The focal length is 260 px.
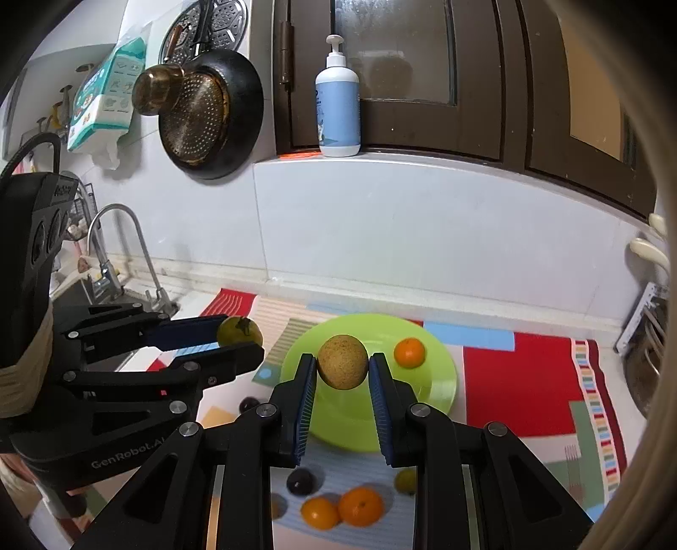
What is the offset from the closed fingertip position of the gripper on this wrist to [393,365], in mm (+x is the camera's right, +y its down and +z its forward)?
(66, 62, 201)

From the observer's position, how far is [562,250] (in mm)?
277

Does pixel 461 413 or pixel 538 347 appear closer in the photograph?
pixel 461 413

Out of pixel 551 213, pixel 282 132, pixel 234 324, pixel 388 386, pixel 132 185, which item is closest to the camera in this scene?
pixel 388 386

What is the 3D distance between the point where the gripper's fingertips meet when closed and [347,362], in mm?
22

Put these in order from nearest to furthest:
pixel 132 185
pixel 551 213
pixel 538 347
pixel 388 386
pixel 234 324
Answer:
1. pixel 388 386
2. pixel 234 324
3. pixel 551 213
4. pixel 538 347
5. pixel 132 185

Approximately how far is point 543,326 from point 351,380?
1.297 ft

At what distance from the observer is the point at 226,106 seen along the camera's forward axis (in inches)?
10.09

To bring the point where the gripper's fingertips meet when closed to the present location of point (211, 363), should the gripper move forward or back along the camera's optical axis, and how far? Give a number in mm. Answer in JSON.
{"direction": "back", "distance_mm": 20}

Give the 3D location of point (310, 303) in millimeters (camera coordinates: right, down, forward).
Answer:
(-52, 21, 429)

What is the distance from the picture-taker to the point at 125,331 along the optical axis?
10.8cm

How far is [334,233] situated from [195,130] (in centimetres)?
27.0

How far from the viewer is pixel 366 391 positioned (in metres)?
0.298

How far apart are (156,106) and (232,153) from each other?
16.4cm

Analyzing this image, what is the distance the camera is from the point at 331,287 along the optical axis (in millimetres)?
421

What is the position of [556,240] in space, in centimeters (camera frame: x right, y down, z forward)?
(30.6, -7.2, 27.5)

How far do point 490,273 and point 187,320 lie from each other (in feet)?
1.214

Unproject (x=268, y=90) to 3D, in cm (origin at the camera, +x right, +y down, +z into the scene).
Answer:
(-11.7, -31.5, 30.9)

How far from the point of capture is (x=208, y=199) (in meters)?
0.395

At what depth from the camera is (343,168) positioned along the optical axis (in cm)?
31.5

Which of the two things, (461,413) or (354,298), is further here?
(354,298)

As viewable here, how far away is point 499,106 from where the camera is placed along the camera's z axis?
0.836 feet

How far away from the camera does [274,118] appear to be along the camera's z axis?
13.89 inches

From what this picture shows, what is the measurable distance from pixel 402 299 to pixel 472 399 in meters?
0.182

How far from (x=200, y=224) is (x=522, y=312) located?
0.583 meters

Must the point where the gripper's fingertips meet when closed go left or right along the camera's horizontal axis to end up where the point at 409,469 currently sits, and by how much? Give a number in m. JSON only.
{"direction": "right", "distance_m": 0.062}
